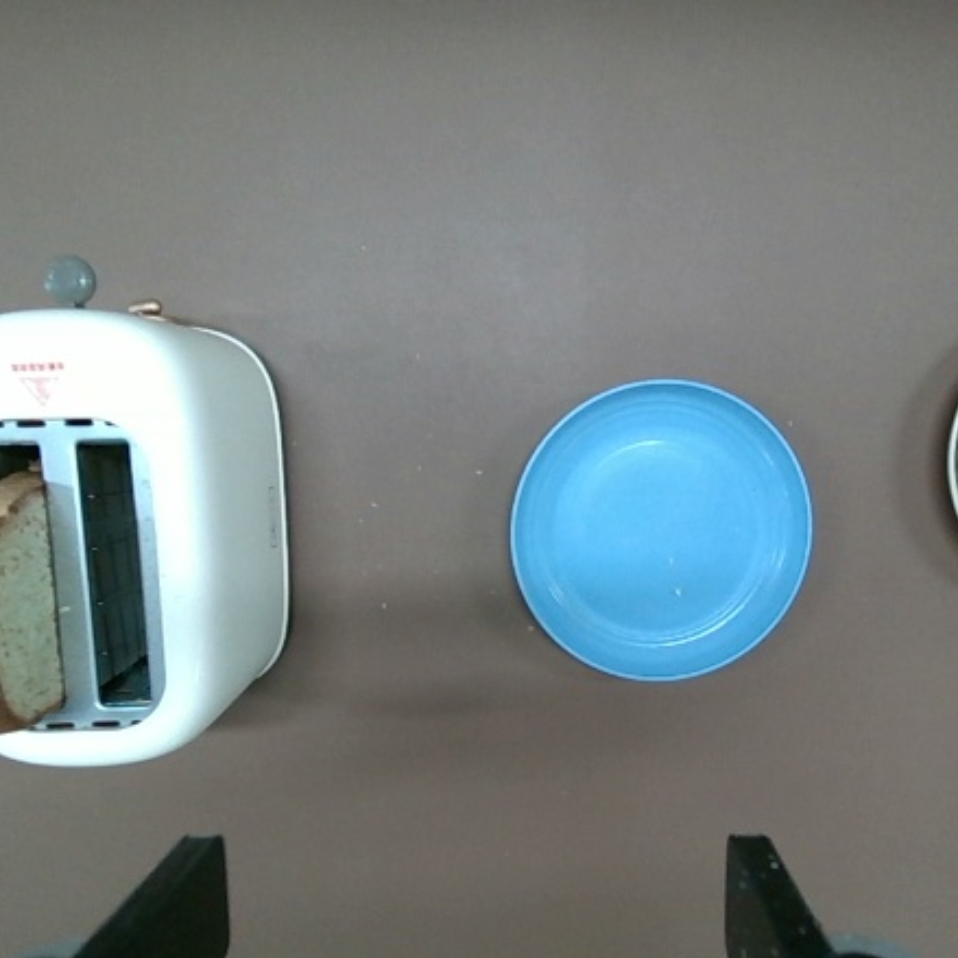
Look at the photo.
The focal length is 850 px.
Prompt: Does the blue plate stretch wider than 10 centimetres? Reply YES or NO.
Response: YES

